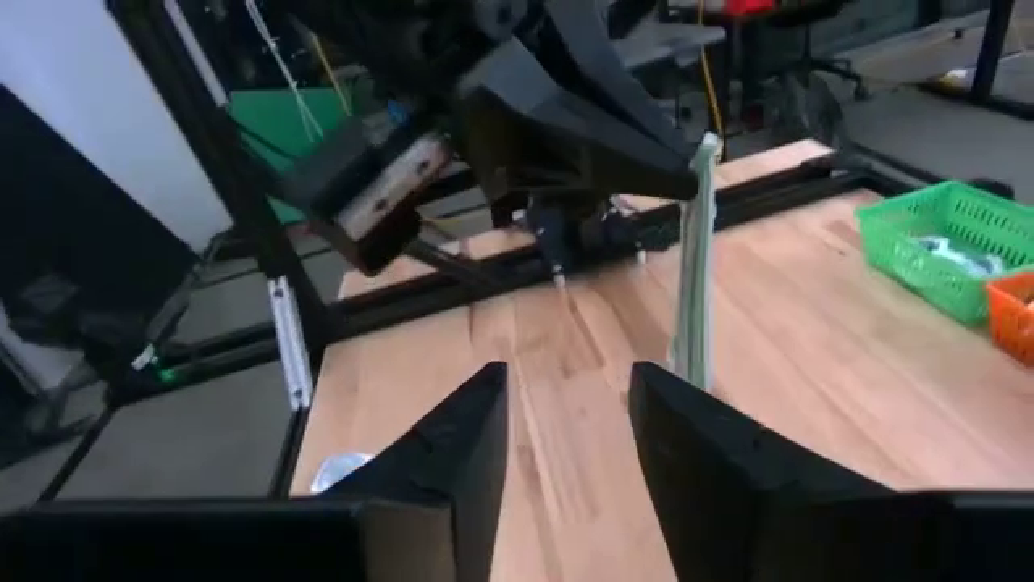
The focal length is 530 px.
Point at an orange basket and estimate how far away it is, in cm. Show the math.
Location: (1010, 291)
Endpoints: (1009, 277), (1009, 351)
Apparent span = 351 - 277 = 74 px
Physical span ≈ 5.9 cm
Distance = focal length × physical span / apparent span = 530 × 5.9 / 74 = 42.3 cm
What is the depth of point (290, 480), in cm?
48.7
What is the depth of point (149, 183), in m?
2.883
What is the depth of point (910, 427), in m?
0.388
